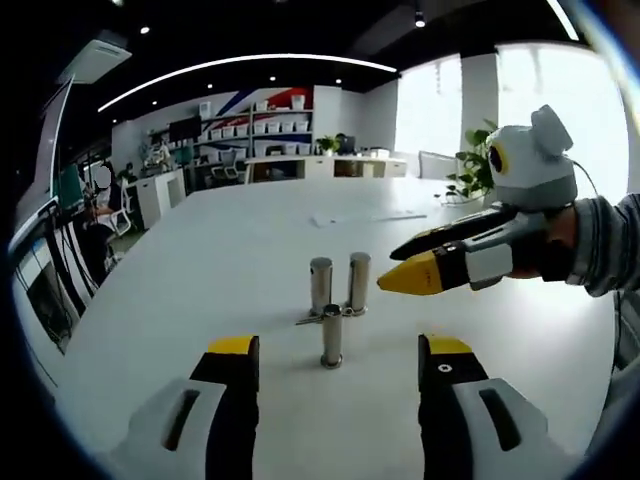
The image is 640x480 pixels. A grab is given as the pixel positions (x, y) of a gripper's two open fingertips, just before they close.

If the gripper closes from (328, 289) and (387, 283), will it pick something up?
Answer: No

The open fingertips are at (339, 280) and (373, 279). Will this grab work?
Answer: Yes

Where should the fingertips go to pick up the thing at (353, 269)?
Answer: [[341, 277], [374, 289]]

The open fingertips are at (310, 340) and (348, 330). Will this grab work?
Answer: Yes

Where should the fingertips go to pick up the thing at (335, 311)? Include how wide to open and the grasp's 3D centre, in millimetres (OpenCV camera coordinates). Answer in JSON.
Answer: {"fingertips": [[317, 321], [347, 358]], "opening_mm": 42, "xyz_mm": [-1, 69, 145]}

